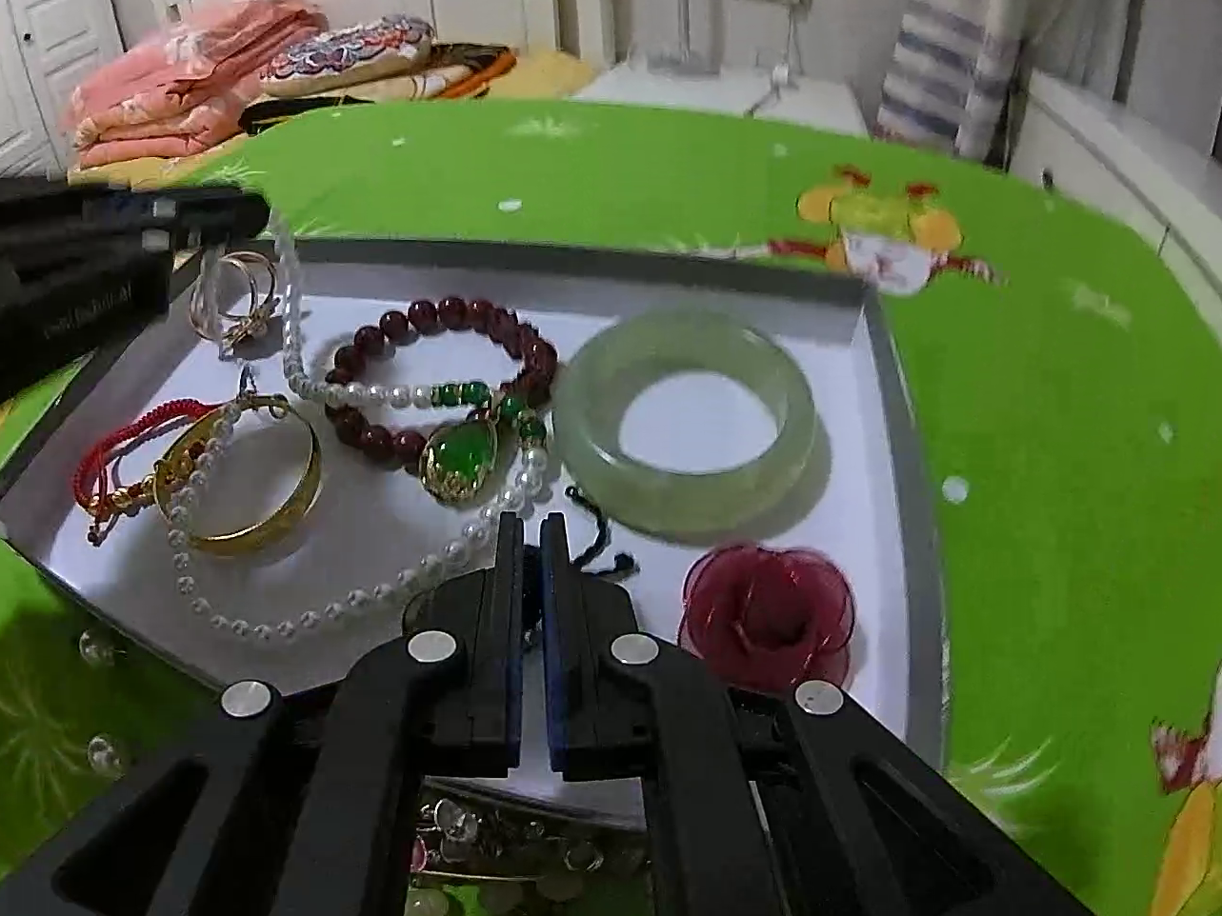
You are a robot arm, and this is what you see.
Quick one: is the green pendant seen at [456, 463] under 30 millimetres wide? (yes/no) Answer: yes
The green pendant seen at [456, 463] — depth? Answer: The camera is 165 millimetres from the green pendant seen at [456, 463].
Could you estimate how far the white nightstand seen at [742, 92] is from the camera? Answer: 919 millimetres or so.
